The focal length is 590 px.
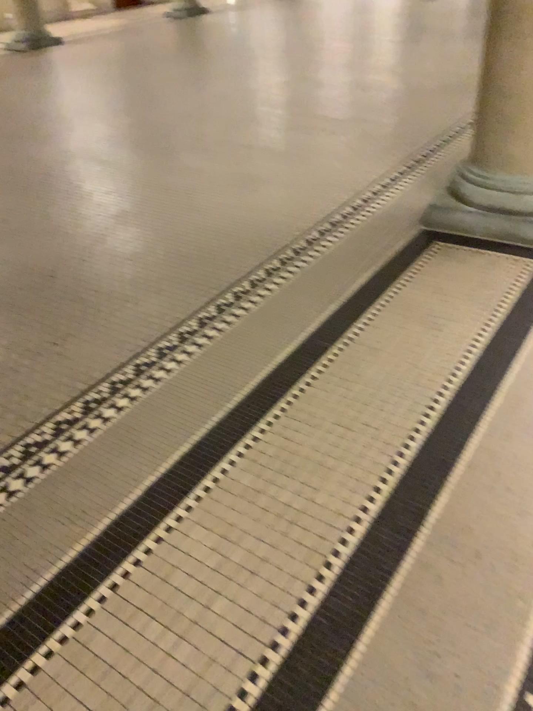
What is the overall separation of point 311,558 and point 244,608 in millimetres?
208

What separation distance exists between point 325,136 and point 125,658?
412cm

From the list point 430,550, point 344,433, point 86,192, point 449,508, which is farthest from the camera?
point 86,192

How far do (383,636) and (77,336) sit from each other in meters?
1.67

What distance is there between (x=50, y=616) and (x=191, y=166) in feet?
11.1

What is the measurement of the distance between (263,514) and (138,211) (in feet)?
8.00

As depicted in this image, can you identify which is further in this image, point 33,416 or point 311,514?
point 33,416

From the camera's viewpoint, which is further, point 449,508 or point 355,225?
point 355,225

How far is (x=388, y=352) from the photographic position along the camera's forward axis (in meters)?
2.17

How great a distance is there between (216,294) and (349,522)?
136cm

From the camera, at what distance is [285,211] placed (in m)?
3.40

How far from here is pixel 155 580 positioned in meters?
1.45

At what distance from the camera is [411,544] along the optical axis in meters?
1.48

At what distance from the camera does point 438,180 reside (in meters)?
3.57

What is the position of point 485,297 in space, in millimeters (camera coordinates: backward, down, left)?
(-2457, -211, -919)

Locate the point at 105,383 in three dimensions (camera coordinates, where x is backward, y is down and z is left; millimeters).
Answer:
(-2143, 129, 581)

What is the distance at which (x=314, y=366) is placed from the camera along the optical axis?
2143mm

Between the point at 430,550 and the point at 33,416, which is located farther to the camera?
the point at 33,416

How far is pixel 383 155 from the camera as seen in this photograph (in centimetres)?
410

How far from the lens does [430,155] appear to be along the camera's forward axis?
12.9 feet

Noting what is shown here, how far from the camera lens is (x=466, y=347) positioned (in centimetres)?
217

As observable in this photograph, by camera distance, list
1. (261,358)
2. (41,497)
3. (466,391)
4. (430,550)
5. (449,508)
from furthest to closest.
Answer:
(261,358), (466,391), (41,497), (449,508), (430,550)

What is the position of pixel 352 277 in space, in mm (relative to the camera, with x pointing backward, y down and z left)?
(-2670, -317, -395)
